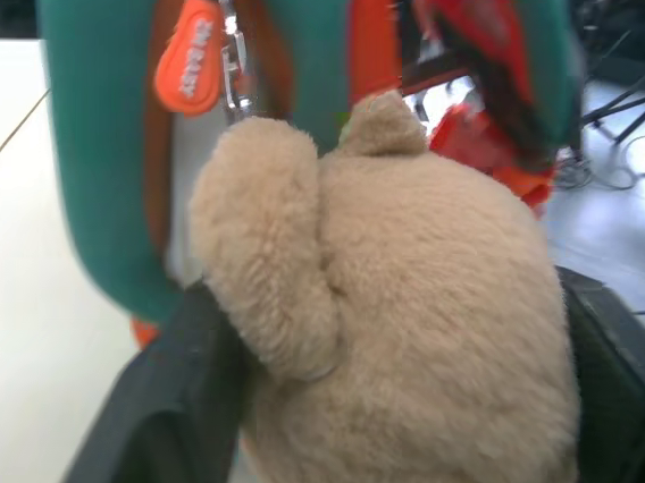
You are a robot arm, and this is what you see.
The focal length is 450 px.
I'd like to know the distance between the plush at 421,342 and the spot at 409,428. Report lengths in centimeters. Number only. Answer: 1.2
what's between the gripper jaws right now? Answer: a fuzzy tan plush toy
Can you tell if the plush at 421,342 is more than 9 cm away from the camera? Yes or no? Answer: No.
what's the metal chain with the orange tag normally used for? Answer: It's normally used to hang or attach an item to something else, like a keychain.
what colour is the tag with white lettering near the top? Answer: orange
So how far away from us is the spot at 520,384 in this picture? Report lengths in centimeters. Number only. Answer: 6.2
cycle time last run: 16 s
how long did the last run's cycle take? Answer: The last run's cycle took 16 s.
